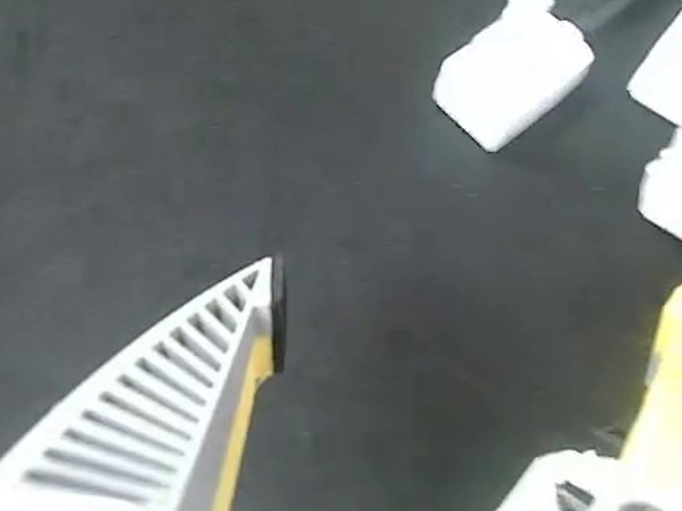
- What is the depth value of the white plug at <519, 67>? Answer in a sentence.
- The white plug at <519, 67> has a depth from the camera of 23.1 centimetres.
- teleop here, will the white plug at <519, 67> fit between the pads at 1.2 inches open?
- No
